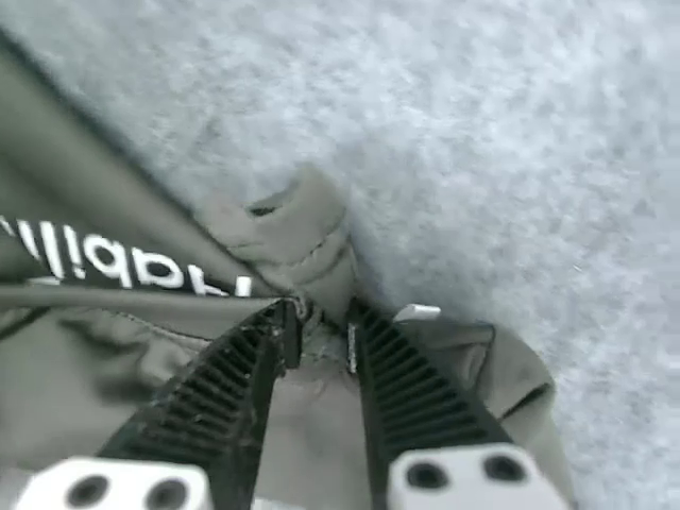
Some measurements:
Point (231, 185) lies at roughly 15 cm from the camera.
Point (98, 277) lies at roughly 15 cm from the camera.
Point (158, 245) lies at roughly 14 cm from the camera.
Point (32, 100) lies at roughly 13 cm from the camera.
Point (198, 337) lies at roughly 15 cm from the camera.
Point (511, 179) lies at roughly 14 cm from the camera.
